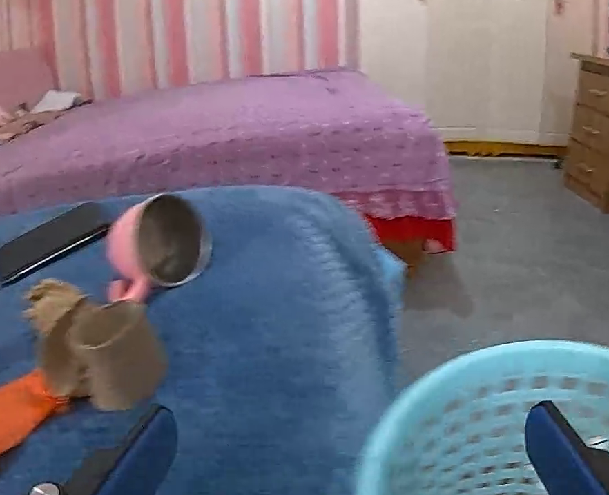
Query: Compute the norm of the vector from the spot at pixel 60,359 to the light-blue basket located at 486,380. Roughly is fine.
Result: 28 cm
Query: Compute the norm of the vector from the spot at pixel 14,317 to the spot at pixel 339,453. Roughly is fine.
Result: 33 cm
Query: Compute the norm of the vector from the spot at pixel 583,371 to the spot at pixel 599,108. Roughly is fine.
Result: 197 cm
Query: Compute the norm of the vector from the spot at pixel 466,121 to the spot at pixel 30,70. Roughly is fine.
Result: 299 cm
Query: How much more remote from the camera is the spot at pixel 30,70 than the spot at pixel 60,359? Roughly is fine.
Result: 217 cm
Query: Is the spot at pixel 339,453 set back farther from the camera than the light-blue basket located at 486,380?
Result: nope
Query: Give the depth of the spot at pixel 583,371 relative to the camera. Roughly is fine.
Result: 25 cm
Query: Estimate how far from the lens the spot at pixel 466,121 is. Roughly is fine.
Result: 239 cm
